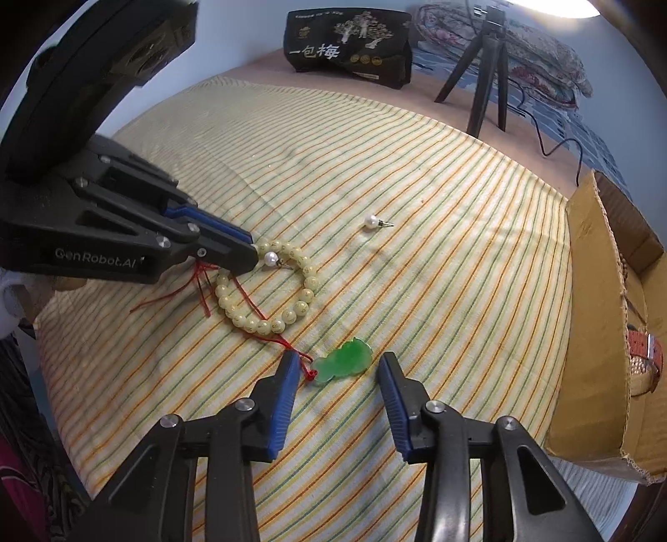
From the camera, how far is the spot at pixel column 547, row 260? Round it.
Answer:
6 inches
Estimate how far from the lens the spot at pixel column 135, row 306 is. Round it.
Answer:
5 inches
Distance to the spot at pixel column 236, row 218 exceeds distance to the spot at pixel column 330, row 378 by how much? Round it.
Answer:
2 inches
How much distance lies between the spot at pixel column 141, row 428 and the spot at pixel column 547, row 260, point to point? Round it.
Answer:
12 inches
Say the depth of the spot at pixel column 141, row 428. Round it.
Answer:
4 inches
